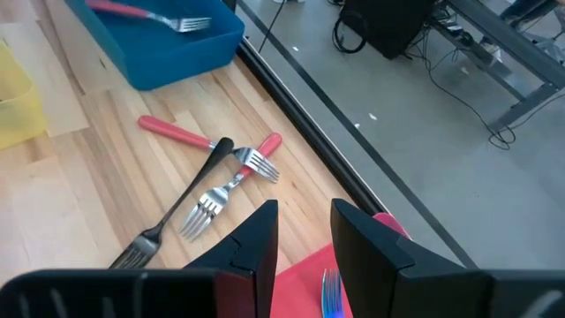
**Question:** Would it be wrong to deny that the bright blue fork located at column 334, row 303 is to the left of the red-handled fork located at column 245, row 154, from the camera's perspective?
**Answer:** no

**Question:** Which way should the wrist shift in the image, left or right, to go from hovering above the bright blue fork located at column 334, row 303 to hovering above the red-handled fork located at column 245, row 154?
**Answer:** left

